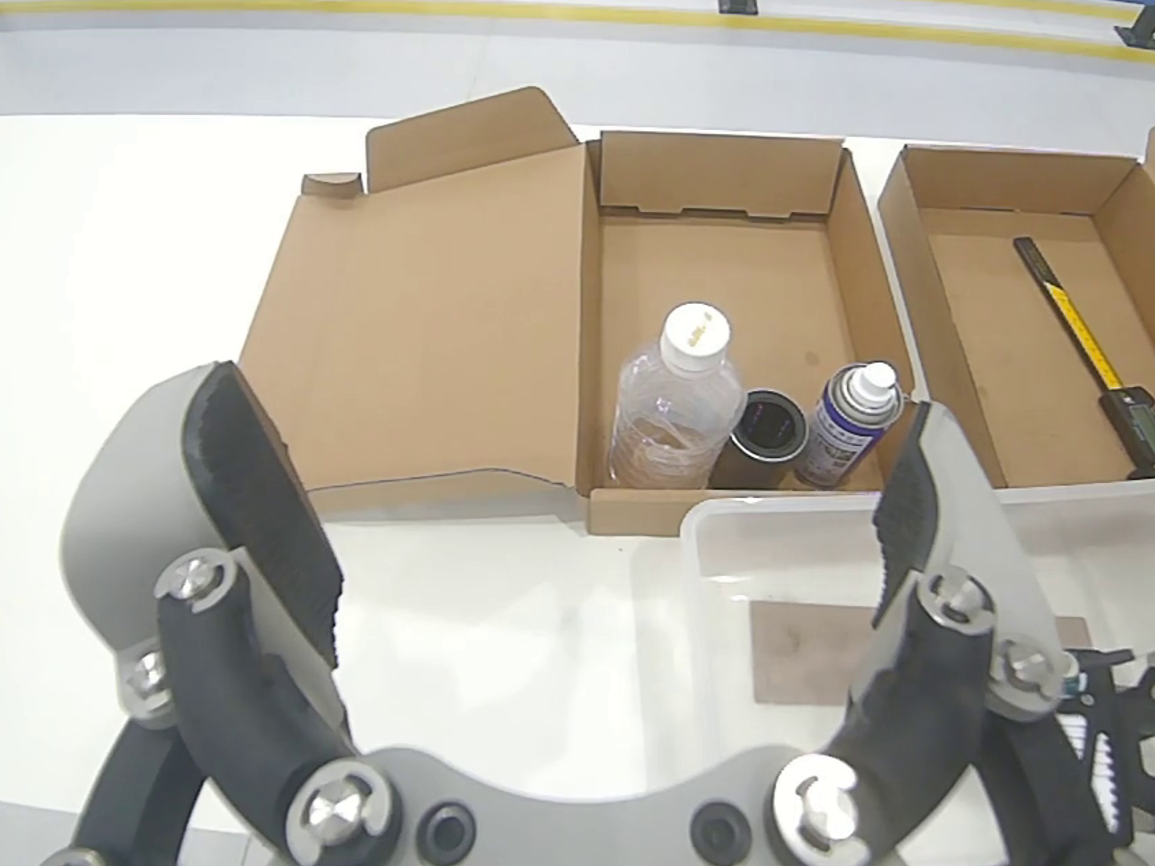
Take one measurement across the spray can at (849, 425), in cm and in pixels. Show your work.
Physical size ≈ 4.1 cm
Endpoints: (819, 400), (873, 445)
Apparent size = sqrt((873 - 819)^2 + (445 - 400)^2) = 70 px
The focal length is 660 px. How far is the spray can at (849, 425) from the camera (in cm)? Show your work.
Depth = focal length * physical size / apparent size = 660 * 4.1 / 70 = 38.7 cm
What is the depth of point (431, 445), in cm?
42.1
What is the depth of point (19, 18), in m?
2.366
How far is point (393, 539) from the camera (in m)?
0.431
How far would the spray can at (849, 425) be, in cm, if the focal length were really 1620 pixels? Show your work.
Depth = focal length * physical size / apparent size = 1620 * 4.1 / 70 = 94.9 cm
